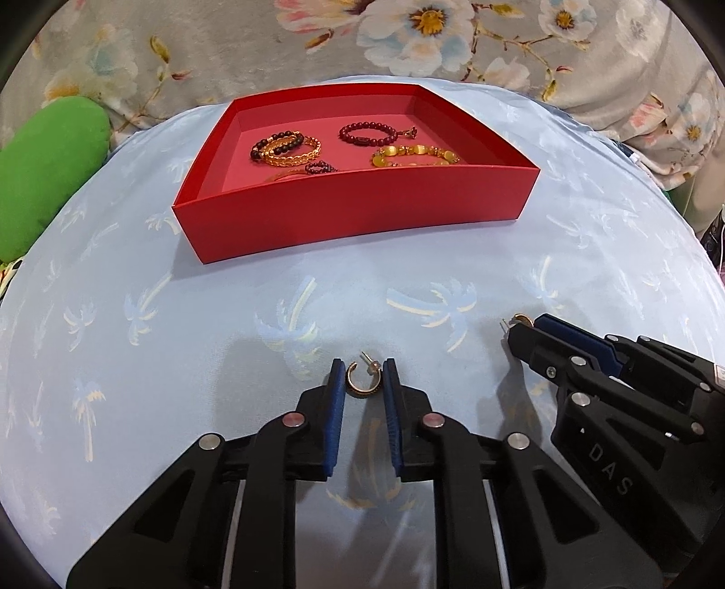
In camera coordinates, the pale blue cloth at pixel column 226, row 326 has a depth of 14 centimetres.
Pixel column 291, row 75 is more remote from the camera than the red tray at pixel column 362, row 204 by 23 centimetres.
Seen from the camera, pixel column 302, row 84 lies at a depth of 40 centimetres.
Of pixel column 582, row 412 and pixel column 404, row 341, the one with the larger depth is pixel column 404, row 341.
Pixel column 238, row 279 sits 15 centimetres from the camera.
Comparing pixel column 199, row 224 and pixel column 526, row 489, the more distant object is pixel column 199, row 224.
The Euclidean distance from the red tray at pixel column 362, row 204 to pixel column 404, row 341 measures 8 centimetres.
